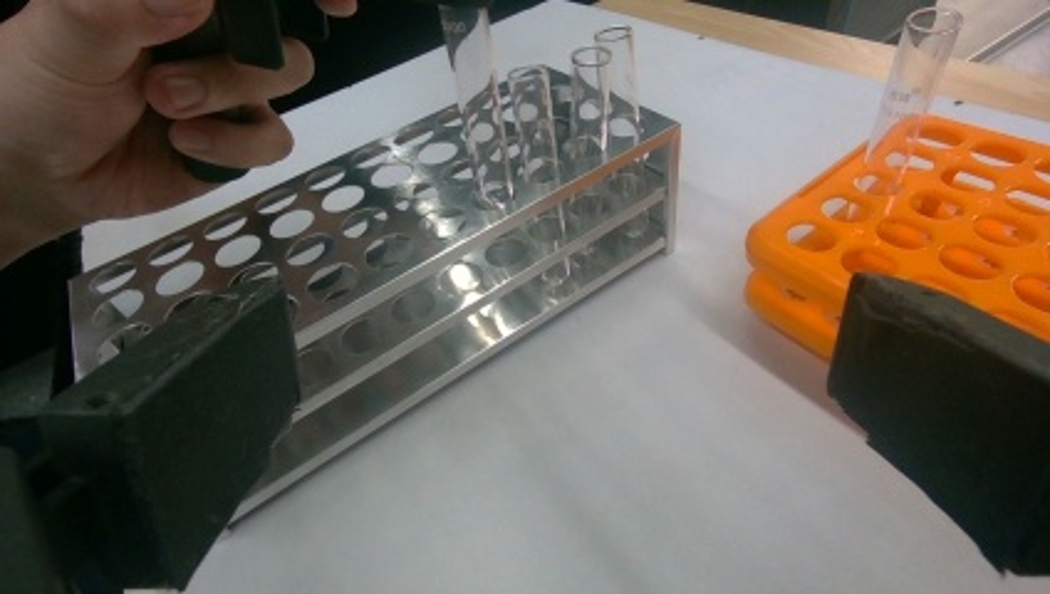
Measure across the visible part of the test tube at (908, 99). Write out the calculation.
Real size ≈ 1.4 cm
Edges: (885, 91), (926, 106)
Size in the image = √((926 - 885)² + (106 - 91)²) = 44 px
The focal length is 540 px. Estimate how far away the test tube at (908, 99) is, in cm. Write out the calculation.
Depth = focal length · real size / size in the image = 540 · 1.4 / 44 = 17.2 cm
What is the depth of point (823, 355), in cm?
20.9
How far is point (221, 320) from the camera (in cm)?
7.0
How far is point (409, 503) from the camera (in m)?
0.206
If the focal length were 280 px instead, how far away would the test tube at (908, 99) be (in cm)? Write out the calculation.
Depth = focal length · real size / size in the image = 280 · 1.4 / 44 = 8.9 cm
